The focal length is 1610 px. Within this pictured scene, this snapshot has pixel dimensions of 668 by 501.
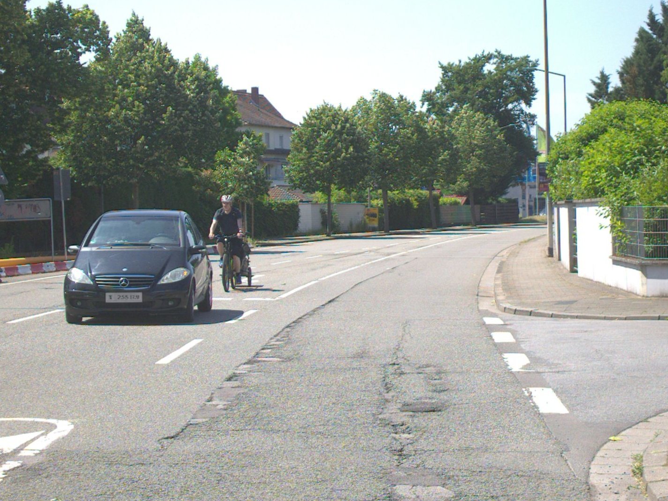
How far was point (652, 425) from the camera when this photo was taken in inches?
457

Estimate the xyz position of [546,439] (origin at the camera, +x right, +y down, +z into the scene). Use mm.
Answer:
(1462, 1296, 11099)

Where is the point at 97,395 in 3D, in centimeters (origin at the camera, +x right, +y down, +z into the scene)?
(-200, 121, 1357)

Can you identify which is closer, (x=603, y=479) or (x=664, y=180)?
(x=603, y=479)

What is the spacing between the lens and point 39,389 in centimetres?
1403

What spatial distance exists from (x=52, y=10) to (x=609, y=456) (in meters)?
46.6

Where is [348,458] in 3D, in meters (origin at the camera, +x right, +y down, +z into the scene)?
(0.09, 1.31, 10.27)

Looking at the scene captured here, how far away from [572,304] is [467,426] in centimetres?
1345

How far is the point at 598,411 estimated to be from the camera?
12.4 m

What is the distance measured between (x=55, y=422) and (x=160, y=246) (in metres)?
10.8

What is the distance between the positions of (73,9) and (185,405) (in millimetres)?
42182

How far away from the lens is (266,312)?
80.8 ft

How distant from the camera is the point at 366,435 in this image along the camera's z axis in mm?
11319

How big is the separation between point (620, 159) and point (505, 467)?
1902cm

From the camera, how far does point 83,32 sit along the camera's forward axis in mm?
52923

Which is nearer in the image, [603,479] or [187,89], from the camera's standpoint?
[603,479]

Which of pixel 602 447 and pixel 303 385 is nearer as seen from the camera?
pixel 602 447

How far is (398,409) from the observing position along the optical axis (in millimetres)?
12575

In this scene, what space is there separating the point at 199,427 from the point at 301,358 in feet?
17.3

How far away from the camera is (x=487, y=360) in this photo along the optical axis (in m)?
16.1

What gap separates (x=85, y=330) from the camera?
67.5 ft

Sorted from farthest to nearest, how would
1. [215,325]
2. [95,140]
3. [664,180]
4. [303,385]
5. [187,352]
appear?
[95,140] → [664,180] → [215,325] → [187,352] → [303,385]

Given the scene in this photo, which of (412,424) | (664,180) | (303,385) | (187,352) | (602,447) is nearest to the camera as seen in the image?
(602,447)
